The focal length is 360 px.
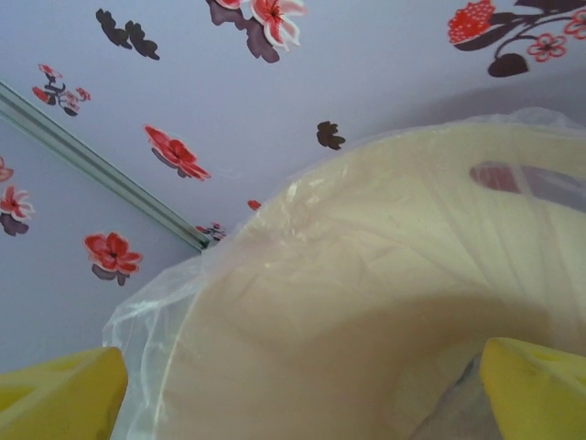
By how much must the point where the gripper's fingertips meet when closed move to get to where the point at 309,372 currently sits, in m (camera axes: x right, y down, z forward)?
(0.009, 0.090, 0.204)

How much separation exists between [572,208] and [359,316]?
0.632 ft

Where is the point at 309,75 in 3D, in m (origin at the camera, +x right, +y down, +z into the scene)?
(0.013, -0.132, 0.325)

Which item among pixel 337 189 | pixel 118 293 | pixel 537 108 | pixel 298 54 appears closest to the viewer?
pixel 337 189

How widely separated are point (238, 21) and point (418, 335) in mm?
352

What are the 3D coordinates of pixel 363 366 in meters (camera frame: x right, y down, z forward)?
(0.067, 0.145, 0.353)

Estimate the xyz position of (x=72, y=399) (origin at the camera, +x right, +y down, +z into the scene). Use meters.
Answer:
(-0.047, 0.038, 0.075)

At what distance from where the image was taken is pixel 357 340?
339 millimetres

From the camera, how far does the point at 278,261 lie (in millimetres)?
257

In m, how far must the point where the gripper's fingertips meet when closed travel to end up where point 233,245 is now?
0.149

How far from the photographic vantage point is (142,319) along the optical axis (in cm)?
21.0

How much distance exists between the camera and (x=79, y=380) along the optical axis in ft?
0.251

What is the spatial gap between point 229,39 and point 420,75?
172 mm

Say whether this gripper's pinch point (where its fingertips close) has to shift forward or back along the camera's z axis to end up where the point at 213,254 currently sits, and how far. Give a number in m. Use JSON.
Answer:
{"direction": "forward", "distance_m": 0.135}

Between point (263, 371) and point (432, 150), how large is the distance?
0.189 m

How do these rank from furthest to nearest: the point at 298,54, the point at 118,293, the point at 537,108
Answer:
the point at 118,293, the point at 298,54, the point at 537,108

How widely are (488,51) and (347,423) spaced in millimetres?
334

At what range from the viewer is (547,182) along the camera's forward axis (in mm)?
181

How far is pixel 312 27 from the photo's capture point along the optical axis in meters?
0.284

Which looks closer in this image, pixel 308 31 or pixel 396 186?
pixel 396 186

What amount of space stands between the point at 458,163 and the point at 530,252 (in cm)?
8.7

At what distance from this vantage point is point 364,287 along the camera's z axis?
31.2 centimetres

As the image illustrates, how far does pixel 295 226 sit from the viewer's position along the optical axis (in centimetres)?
25.0

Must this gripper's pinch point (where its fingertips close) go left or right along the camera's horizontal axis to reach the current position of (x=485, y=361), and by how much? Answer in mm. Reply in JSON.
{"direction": "right", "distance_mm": 47}

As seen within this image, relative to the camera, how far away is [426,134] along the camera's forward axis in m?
0.203

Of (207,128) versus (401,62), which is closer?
(401,62)

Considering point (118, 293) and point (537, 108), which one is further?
point (118, 293)
